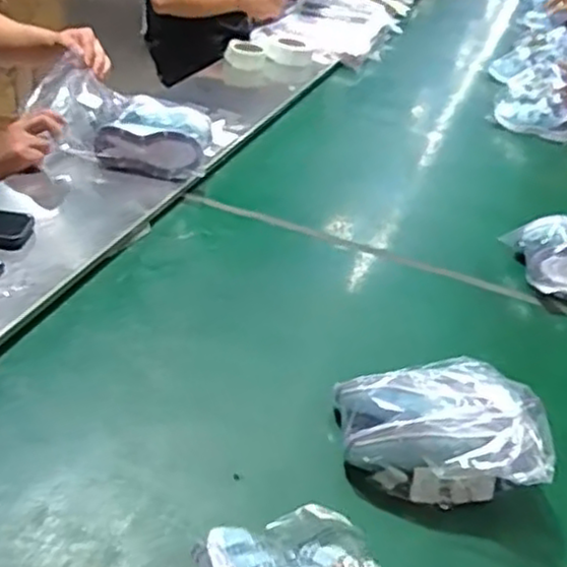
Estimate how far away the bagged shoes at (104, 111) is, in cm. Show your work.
Edge pixels: (33, 91), (201, 164)
Actual size ≈ 32.2 cm
Apparent size = √((201 − 33)² + (164 − 91)²) = 183 px
Focal length ≈ 700 px
Distance = focal length × actual size / apparent size = 700 × 32.2 / 183 = 123.2 cm
